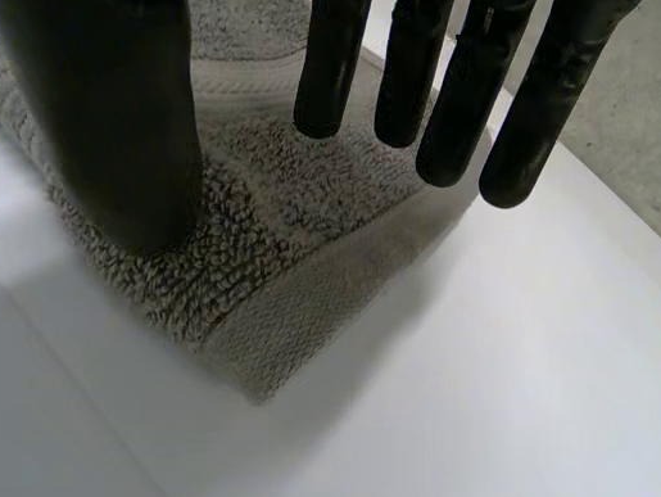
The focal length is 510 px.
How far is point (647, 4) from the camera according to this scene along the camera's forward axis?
1.500ft

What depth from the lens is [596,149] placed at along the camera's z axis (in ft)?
1.713

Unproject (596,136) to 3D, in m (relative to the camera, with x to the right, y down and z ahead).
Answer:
(0.281, -0.118, 0.518)

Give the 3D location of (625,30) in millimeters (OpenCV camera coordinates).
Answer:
(290, -214, 473)

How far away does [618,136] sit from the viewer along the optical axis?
0.508 m

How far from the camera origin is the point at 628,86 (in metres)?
0.488

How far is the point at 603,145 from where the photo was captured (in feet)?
1.697

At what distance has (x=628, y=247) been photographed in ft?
1.446

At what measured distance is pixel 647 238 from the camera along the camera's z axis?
487mm

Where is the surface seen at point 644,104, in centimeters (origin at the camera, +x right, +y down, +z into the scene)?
(31.5, -14.4, 48.6)

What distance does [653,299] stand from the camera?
0.389 m

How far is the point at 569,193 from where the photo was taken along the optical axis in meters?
0.447
